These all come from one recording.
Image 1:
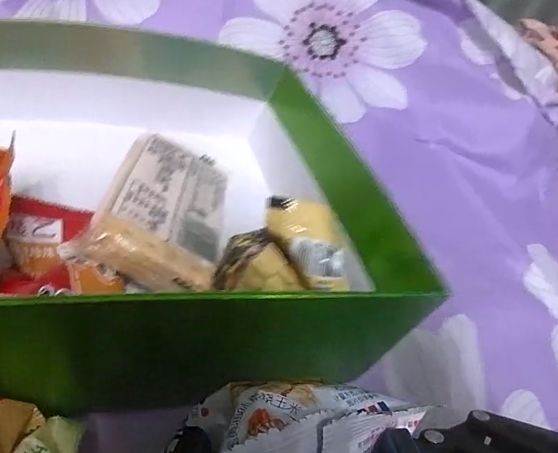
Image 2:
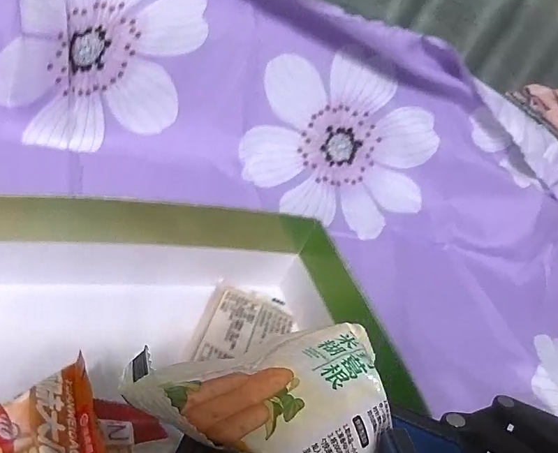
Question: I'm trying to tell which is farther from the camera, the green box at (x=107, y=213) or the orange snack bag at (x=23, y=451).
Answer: The green box sits farther back.

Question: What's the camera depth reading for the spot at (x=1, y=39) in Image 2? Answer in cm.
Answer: 33.8 cm from the camera.

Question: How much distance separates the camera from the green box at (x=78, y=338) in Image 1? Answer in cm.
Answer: Maybe 9.8 cm.

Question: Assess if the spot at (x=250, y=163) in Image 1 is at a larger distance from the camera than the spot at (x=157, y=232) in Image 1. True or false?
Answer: true

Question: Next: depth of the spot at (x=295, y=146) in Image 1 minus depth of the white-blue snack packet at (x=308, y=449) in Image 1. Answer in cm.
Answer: It's 16.8 cm farther away.

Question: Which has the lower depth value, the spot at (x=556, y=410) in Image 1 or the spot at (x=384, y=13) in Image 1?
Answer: The spot at (x=556, y=410) in Image 1 is the nearer one.

